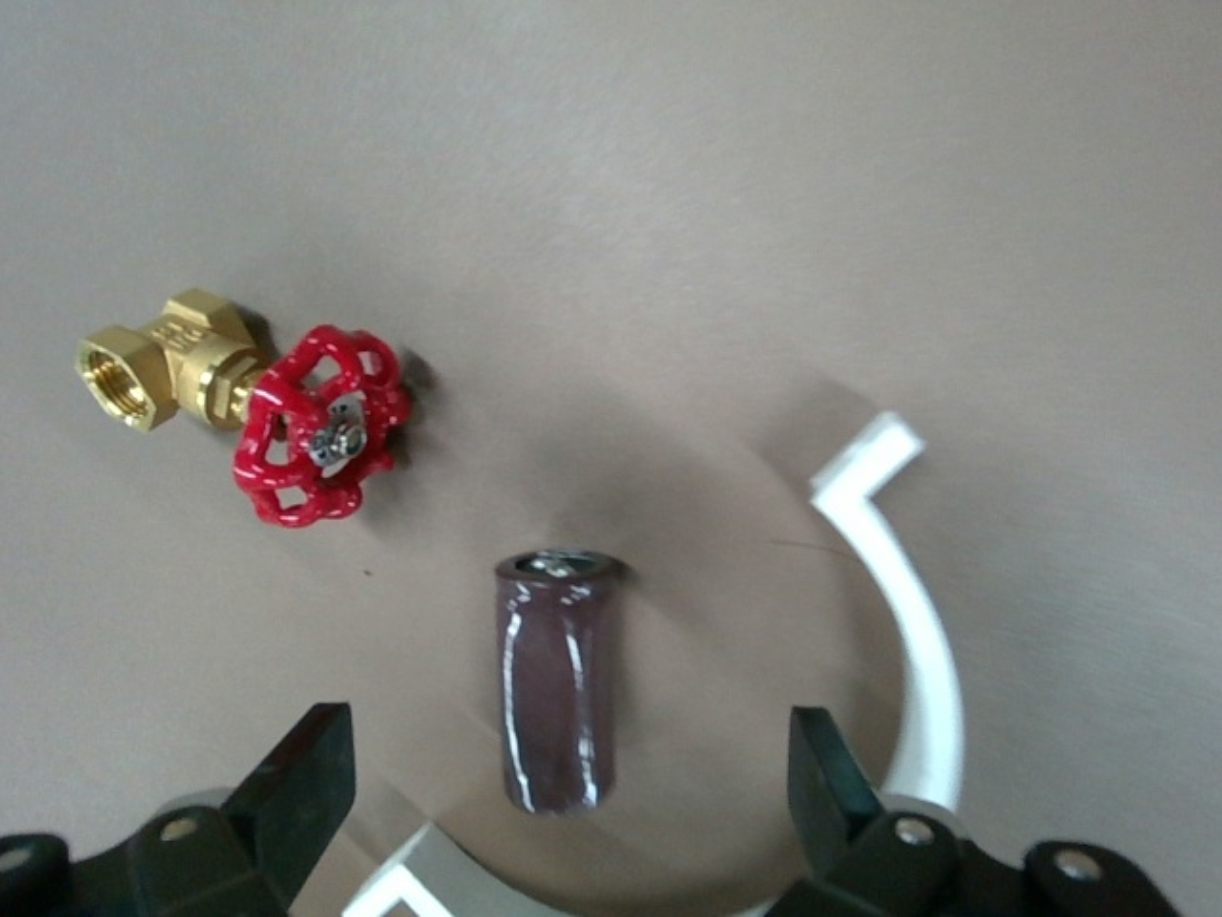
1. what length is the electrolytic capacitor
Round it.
Approx. 7 centimetres
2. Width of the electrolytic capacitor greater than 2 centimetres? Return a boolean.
True
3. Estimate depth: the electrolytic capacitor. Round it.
Approx. 18 centimetres
